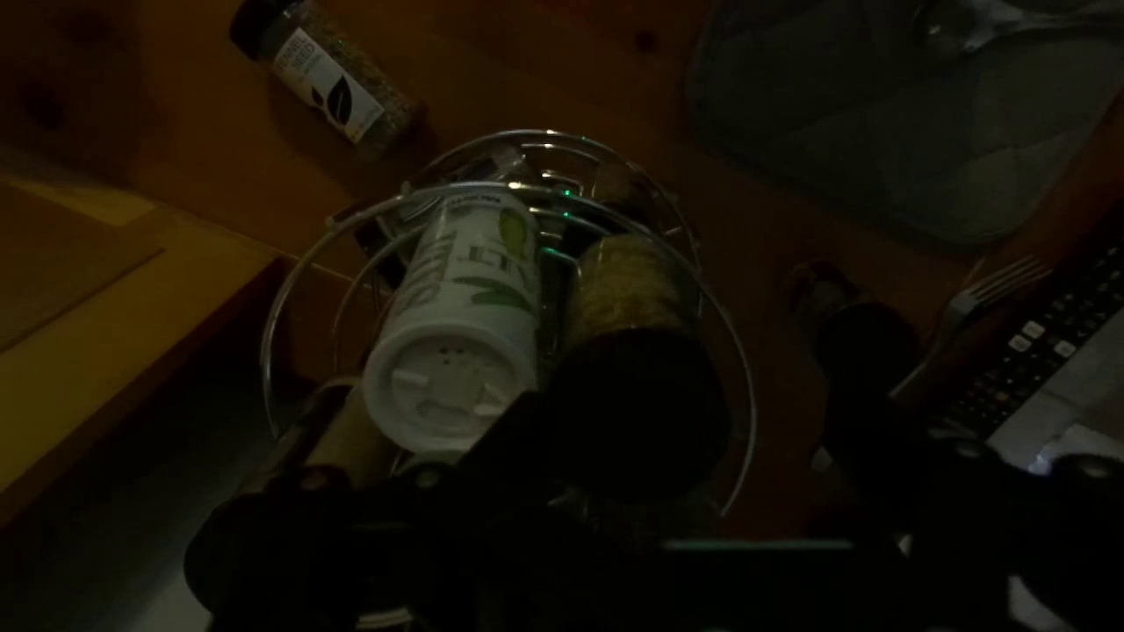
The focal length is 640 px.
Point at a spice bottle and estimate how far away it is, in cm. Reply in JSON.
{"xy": [286, 36], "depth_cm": 30.4}
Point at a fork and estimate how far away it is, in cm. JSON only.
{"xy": [1024, 273], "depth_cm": 37.0}
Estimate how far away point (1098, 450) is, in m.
1.371
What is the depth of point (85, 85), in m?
0.360
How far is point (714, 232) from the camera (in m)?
0.378
